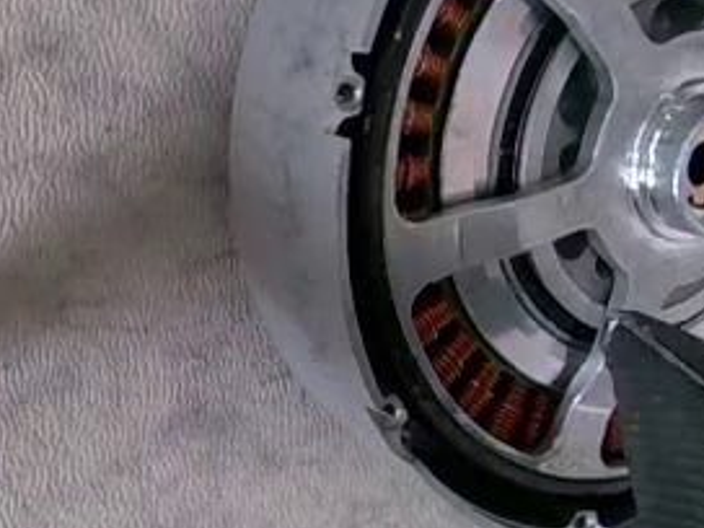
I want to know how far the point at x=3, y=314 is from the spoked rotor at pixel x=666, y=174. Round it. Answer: They're about 8 cm apart.
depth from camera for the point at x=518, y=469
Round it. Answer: The camera is 13 cm from the point at x=518, y=469.
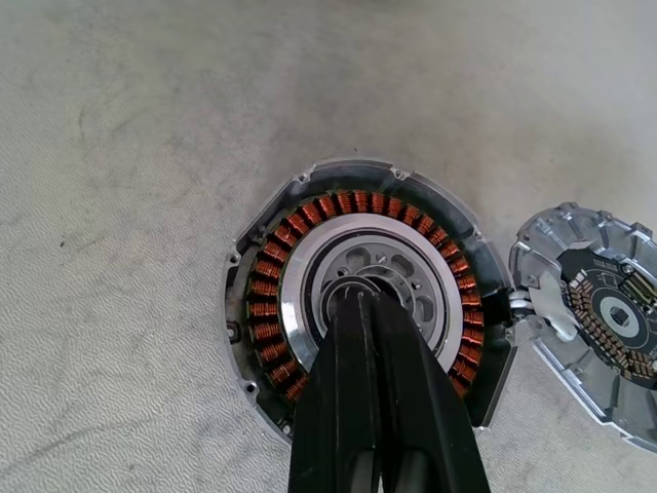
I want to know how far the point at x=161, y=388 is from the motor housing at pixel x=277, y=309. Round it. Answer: They're about 4 cm apart.
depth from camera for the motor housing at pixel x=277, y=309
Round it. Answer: The camera is 11 cm from the motor housing at pixel x=277, y=309.
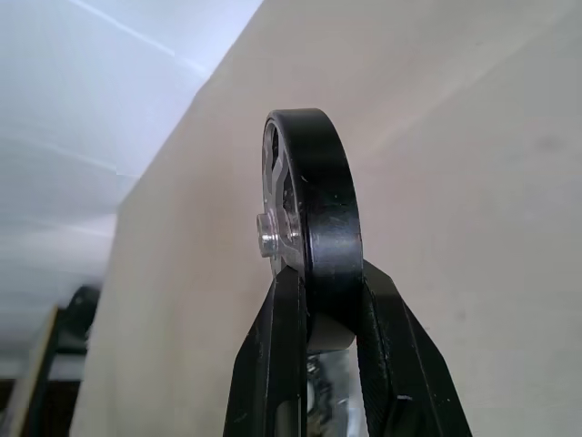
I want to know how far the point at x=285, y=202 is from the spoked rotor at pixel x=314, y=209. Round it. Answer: They're about 3 cm apart.
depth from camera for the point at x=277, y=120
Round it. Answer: The camera is 10 cm from the point at x=277, y=120.
